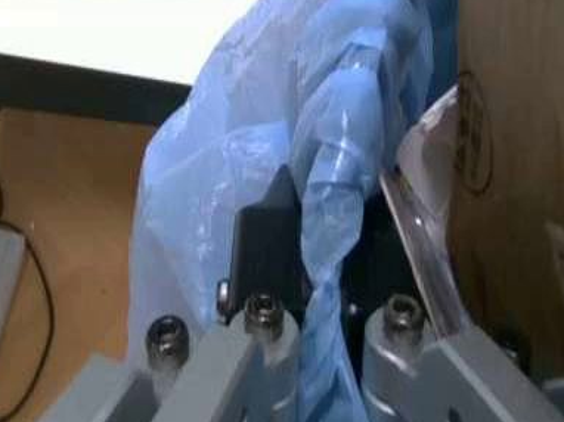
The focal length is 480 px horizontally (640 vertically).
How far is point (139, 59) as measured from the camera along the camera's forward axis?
24.3cm

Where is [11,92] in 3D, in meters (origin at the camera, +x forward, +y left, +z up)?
(0.244, 0.143, 0.047)

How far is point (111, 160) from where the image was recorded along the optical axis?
1.164m

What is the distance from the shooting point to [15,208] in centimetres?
101.2

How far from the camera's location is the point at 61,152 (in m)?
1.118

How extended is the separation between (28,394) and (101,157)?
45.8cm

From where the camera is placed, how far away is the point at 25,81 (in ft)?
0.786

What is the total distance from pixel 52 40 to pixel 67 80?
17 mm

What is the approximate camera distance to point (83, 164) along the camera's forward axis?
1127mm

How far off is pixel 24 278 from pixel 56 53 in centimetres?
85.1

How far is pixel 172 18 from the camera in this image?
26.6 centimetres

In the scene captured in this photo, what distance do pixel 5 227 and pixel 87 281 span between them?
0.192 m

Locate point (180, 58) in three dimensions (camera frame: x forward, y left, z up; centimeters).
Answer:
(25.3, 5.5, 6.2)

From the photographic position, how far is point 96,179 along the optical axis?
1.121 metres

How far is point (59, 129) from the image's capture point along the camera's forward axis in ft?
3.753

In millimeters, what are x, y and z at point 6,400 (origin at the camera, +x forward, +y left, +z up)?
(849, 498, -256)
